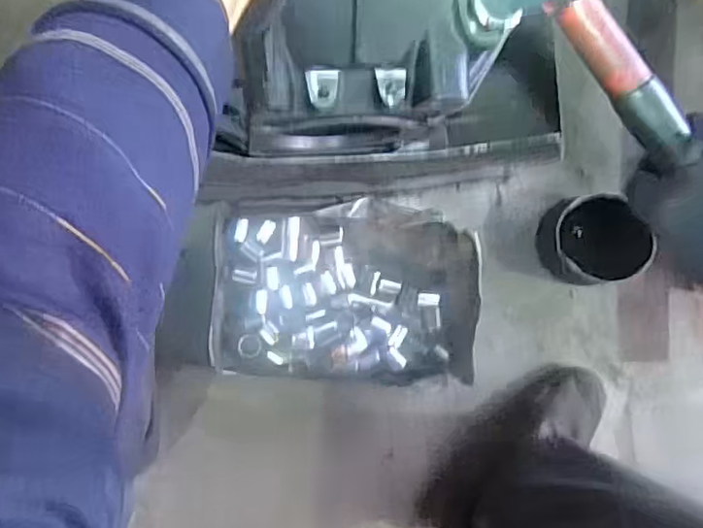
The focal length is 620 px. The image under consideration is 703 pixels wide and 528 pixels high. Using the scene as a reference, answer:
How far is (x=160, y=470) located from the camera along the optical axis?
0.726m

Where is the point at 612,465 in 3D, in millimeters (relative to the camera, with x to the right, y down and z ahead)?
(252, 195, 603)

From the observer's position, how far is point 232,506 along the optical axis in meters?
0.738

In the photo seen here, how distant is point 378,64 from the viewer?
1.461 feet

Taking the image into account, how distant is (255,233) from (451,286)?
0.240 metres

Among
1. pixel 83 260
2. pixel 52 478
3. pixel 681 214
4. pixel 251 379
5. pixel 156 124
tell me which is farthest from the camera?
pixel 251 379

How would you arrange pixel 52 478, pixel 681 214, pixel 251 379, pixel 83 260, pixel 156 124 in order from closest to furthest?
pixel 52 478, pixel 83 260, pixel 156 124, pixel 681 214, pixel 251 379

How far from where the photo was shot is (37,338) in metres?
0.163

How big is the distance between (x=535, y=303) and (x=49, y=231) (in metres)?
0.686

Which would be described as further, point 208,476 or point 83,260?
point 208,476

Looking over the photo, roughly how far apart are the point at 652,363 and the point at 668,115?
0.543 metres

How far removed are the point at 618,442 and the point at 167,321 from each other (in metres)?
0.577

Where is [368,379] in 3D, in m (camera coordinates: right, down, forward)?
(0.020, 0.137, 0.735)

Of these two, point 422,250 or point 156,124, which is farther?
point 422,250

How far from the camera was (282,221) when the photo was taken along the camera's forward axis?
2.391 feet

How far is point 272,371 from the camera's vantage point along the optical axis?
0.723 meters

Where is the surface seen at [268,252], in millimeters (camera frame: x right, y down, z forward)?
(-97, -13, 728)

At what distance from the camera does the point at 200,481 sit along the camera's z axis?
73.6 cm

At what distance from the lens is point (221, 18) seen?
283mm

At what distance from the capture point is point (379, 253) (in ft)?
2.444

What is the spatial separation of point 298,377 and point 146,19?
526 millimetres

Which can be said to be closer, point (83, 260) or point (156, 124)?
point (83, 260)

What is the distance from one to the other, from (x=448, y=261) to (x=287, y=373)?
9.00 inches
